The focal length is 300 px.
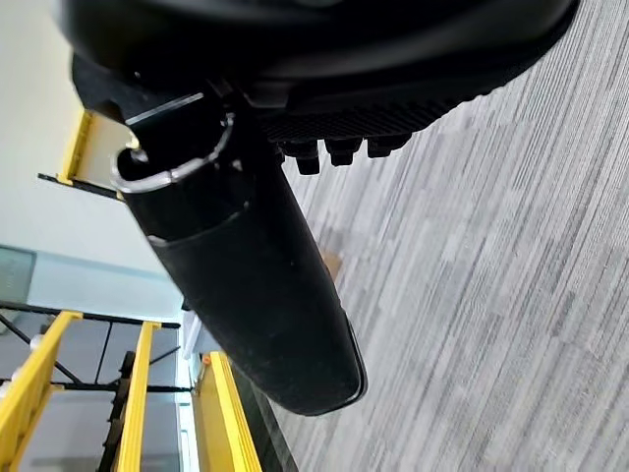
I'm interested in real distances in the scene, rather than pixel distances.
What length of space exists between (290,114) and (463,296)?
71.1 cm

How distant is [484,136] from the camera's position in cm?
73.1

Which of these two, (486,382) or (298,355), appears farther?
(486,382)

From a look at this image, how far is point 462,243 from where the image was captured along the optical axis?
2.303ft

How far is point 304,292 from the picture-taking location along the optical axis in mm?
66

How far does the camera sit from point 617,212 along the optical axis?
1.557ft

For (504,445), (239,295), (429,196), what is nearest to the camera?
(239,295)

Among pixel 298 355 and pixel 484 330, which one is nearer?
pixel 298 355

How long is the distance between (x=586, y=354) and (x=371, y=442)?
542mm

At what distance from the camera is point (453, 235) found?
72.7 cm

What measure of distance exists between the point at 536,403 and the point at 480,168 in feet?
1.659

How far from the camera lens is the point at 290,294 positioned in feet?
0.213

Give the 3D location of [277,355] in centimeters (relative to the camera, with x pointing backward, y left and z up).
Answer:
(-7.2, 0.9, -2.7)

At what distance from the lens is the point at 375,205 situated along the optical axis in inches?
40.58

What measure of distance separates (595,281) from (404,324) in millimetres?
407

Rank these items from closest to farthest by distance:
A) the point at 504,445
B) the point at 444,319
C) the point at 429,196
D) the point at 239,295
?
the point at 239,295 → the point at 504,445 → the point at 444,319 → the point at 429,196

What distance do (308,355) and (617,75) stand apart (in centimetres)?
78.2

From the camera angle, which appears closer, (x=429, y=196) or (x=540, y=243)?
(x=540, y=243)

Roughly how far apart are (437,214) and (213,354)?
137.9cm

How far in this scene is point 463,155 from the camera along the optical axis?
0.767 metres

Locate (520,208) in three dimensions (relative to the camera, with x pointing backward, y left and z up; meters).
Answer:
(-0.609, -0.428, 0.071)

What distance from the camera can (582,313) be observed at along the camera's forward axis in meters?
0.481

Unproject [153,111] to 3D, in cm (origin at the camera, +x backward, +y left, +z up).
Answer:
(-4.8, 2.6, 2.1)
